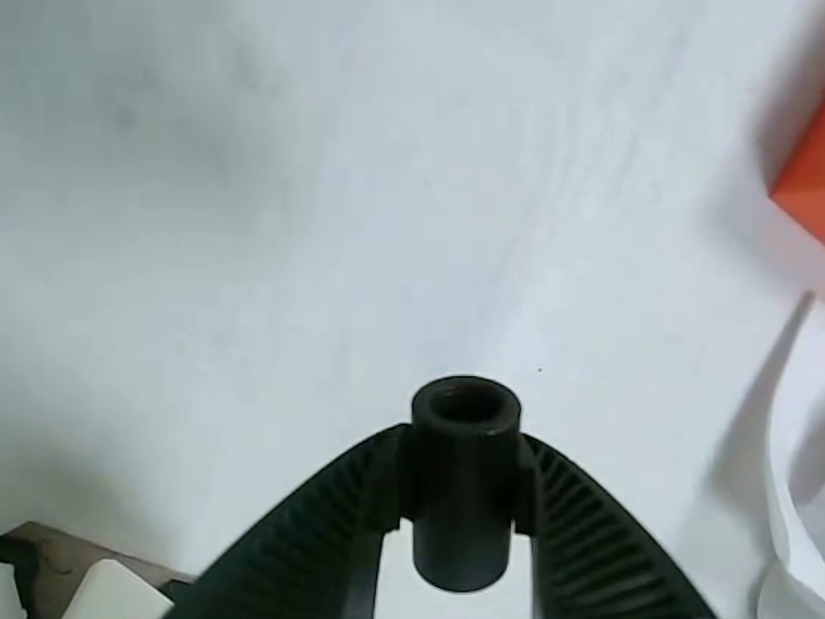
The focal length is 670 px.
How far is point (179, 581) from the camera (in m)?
0.211
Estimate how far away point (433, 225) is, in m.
0.218
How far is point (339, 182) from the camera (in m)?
0.208
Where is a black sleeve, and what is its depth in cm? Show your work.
Location: (467, 505)
Opposite edges: (466, 376), (466, 593)
Size in the image = 593 - 376 = 217 px
Real size ≈ 4.4 cm
Distance from the camera = focal length · real size / size in the image = 670 · 4.4 / 217 = 13.6 cm
